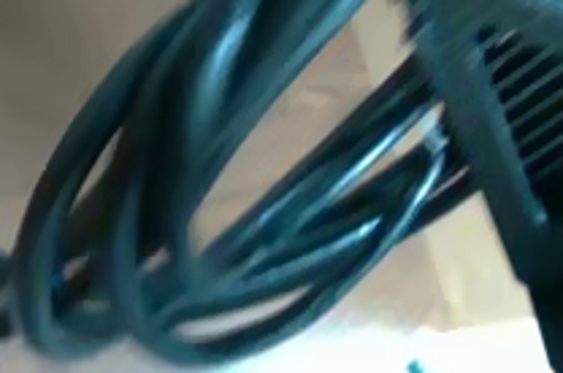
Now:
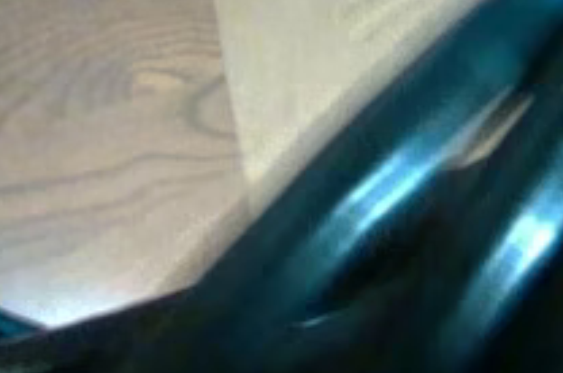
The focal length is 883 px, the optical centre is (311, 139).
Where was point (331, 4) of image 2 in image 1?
hidden
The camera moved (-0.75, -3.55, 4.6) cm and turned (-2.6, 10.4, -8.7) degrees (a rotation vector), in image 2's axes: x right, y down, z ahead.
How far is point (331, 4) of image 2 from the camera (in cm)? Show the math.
Match in image 1: hidden, so can't triangulate
Estimated depth ≈ 88.0 cm
